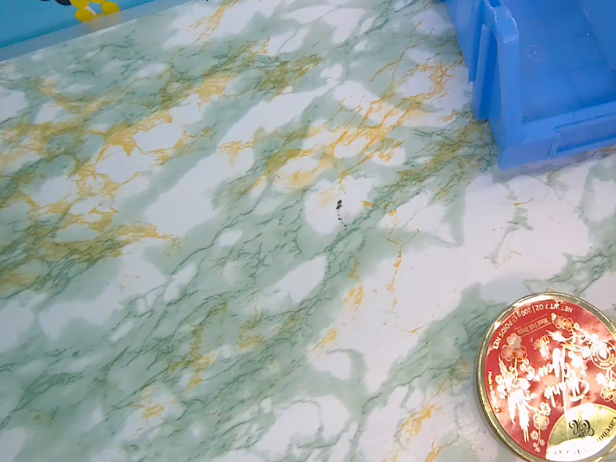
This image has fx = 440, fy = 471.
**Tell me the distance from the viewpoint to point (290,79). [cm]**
41.9 cm

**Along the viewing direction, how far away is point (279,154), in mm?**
392 mm

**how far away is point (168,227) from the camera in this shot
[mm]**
389 mm

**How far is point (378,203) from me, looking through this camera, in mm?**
354 mm

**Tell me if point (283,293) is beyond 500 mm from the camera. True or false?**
false

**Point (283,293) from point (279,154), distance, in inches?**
4.4 in

